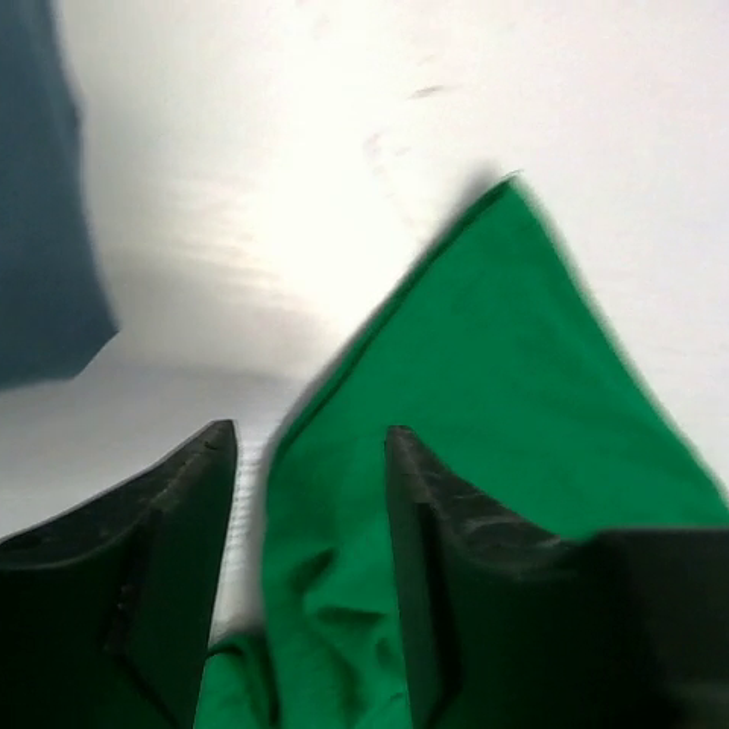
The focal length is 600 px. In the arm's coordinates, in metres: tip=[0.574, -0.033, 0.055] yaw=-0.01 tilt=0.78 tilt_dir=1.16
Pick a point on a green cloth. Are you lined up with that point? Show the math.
Green cloth: pixel (488, 356)
Going straight down, the gripper lands at: (275, 409)
Offset right in the picture ~ 0.072 m
Offset up in the picture ~ 0.013 m
Picture right, in the arm's axes = (cos(yaw), sin(yaw)) = (cos(-0.01), sin(-0.01)) = (1.000, -0.010)
Picture up, in the arm's axes = (-sin(yaw), cos(yaw)) = (0.010, 1.000)
Move = offset right * picture right + offset up * picture up = 0.072 * (1.000, -0.010) + 0.013 * (0.010, 1.000) = (0.072, 0.012) m
New position = tip + move = (0.574, -0.033) + (0.072, 0.012) = (0.646, -0.021) m
Distance to move = sqrt(0.072**2 + 0.012**2) = 0.073 m
Lined up (within 0.02 m)? 0.073 >= 0.02, so no
